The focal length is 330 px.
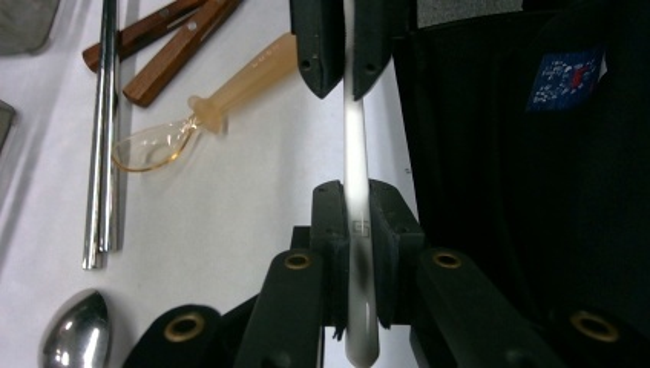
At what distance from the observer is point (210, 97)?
191 mm

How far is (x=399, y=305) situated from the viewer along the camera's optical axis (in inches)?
3.03

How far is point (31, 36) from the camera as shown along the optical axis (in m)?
0.226

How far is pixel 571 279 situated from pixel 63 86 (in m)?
0.330

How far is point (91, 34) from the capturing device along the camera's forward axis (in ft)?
0.778

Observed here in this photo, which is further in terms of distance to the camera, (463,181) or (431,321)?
(463,181)

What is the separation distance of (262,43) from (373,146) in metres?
0.103

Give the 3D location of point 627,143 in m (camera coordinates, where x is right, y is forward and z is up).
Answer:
(0.151, 0.164, 0.020)

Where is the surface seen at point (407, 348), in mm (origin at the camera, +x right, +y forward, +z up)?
(36, 142, -71)

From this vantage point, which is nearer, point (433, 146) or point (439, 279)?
point (439, 279)

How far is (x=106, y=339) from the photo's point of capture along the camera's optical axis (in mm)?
155

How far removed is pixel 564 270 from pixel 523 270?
0.80 inches

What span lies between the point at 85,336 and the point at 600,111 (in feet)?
0.928

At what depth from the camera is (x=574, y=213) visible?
6.80 inches

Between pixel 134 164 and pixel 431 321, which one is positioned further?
pixel 134 164

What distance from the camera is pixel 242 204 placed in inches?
6.96

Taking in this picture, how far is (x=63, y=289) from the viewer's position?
0.562 feet

